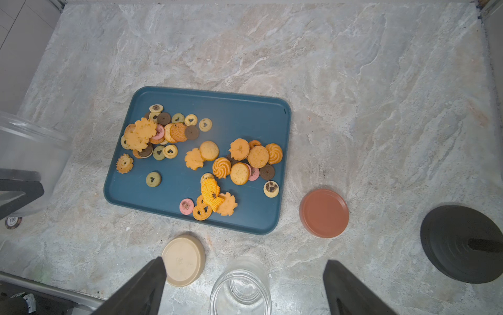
Should a hand pushing the round tan lid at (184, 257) toward the gripper rest on its right side, camera's view?

no

Annotating this image, I draw a line starting at the round tan lid and ending at the gripper. Does it head right or left?

right

